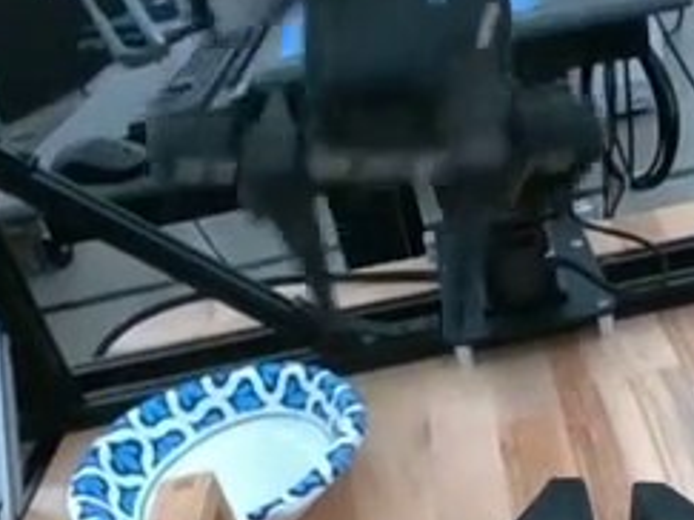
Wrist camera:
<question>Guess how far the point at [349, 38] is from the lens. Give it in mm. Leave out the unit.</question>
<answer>362</answer>
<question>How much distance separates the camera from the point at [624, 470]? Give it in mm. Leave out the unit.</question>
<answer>528</answer>
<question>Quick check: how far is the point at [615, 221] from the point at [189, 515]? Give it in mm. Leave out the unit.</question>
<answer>592</answer>
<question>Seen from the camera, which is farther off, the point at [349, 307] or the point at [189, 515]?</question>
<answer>point at [349, 307]</answer>
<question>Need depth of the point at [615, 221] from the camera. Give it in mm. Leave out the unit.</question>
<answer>817</answer>
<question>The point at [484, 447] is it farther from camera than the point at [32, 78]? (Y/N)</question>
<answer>N</answer>
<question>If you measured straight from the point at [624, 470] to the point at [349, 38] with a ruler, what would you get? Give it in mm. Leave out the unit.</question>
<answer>312</answer>
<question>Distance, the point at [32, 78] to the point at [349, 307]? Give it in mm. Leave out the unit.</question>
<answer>3698</answer>
